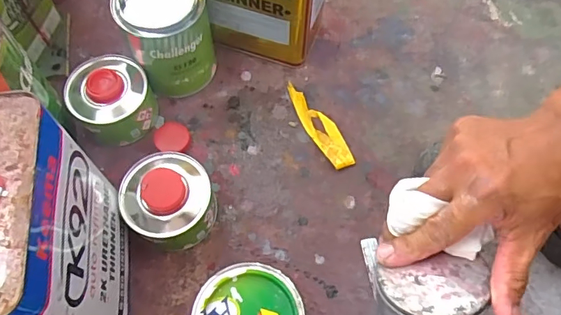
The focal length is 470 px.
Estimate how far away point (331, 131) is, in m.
0.620
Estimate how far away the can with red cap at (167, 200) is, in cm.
53.9
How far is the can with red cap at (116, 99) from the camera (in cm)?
60.5
